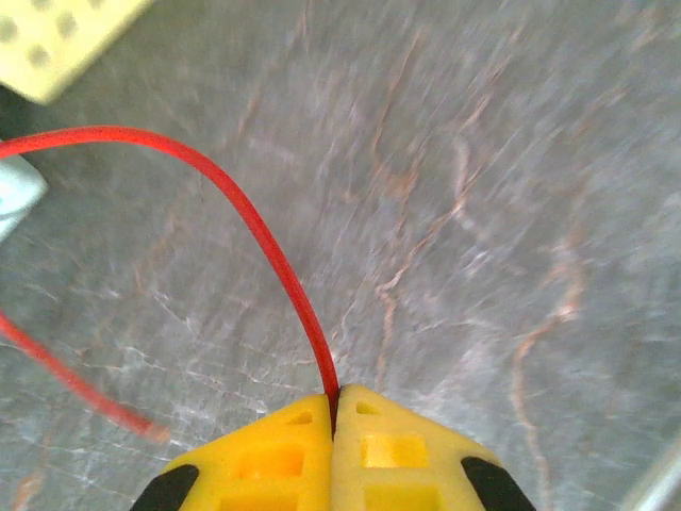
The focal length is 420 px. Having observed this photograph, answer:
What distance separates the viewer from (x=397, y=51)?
182 mm

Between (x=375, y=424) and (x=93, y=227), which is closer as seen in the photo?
(x=375, y=424)

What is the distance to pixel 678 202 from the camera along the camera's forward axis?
0.191 meters

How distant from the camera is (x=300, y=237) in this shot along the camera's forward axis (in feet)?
0.572

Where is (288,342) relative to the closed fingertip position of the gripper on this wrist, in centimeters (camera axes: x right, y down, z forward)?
(-2.0, 0.1, 7.9)

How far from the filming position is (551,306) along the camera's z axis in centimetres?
18.3

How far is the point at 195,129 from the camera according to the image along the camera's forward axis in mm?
172

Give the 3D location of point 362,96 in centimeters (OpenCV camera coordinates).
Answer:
(1.2, -6.9, 17.9)

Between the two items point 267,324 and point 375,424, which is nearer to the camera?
point 375,424

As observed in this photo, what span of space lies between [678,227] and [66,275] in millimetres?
266

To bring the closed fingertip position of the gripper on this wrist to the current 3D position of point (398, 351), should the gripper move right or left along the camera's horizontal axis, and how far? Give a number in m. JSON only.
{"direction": "right", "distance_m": 0.025}

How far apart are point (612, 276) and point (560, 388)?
0.055m

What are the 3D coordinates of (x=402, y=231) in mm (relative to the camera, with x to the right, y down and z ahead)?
(29, -11, 178)

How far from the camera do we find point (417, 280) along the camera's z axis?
178mm

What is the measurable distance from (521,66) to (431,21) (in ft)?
0.149

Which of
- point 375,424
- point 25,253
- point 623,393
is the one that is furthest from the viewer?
point 623,393

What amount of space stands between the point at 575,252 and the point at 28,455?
0.789 ft

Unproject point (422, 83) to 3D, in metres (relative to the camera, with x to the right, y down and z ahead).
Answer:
(0.038, -0.075, 0.182)

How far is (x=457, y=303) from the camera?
0.588ft

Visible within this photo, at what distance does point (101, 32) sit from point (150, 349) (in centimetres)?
12.2

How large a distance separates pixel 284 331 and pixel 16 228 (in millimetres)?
114

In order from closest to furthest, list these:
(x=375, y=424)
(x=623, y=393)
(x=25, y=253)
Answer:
(x=375, y=424) → (x=25, y=253) → (x=623, y=393)

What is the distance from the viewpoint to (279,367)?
17.1 centimetres

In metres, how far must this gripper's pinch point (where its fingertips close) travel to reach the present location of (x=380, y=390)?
0.086

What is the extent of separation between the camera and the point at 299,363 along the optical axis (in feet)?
0.564

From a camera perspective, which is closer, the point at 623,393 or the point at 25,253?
the point at 25,253

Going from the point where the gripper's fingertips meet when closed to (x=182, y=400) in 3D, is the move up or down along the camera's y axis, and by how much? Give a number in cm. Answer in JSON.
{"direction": "down", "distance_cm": 2.3}
